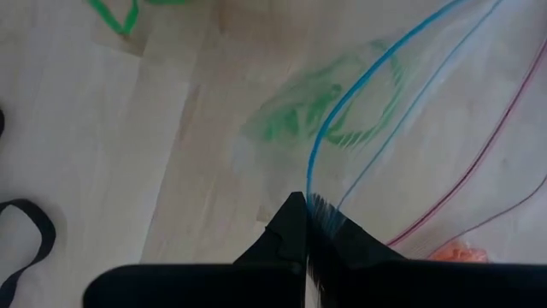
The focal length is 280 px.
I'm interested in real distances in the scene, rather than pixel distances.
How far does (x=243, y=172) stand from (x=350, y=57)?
141 mm

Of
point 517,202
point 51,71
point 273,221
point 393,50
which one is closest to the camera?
point 273,221

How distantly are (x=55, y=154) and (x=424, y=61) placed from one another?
0.332 m

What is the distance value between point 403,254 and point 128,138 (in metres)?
0.271

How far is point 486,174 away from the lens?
273 millimetres

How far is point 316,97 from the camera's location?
24.8 centimetres

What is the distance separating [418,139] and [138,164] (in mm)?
253

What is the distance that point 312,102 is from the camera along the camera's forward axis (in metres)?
0.248

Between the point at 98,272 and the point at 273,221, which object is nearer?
the point at 273,221

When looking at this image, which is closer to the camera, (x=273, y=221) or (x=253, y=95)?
(x=273, y=221)

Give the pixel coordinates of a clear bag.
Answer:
(359, 102)

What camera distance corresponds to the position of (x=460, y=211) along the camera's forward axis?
0.272m

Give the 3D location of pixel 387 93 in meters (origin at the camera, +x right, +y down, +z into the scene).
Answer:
(0.103, -0.057, 0.256)

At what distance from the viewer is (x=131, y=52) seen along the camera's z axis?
22.8 cm

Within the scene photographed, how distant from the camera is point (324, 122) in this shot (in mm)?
250

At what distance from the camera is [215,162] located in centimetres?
24.0

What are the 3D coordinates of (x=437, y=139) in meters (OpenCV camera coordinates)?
(0.154, -0.016, 0.265)

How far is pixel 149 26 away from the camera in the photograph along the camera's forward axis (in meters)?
0.228
